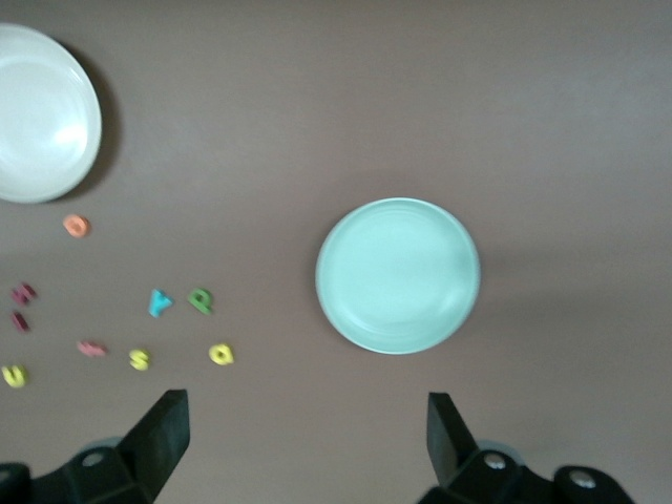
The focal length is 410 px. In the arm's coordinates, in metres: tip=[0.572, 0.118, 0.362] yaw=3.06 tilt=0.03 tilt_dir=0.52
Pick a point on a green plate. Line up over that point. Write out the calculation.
Green plate: at (398, 276)
Spot straight below the gripper: (334, 263)
Gap right in the picture ≈ 0.082 m
Gap up in the picture ≈ -0.019 m
Picture right, in the arm's axes = (cos(yaw), sin(yaw)) = (cos(3.06), sin(3.06)) = (-0.997, 0.082)
Picture up, in the arm's axes = (-sin(yaw), cos(yaw)) = (-0.082, -0.997)
Move = gap right * picture right + gap up * picture up = 0.082 * (-0.997, 0.082) + (-0.019) * (-0.082, -0.997) = (-0.080, 0.026) m
Goal = tip + move = (0.572, 0.118) + (-0.080, 0.026) = (0.492, 0.144) m
Distance to move = sqrt((-0.080)^2 + 0.026^2) = 0.084 m
Lined up to begin with (within 0.02 m)? 0.084 >= 0.02, so no
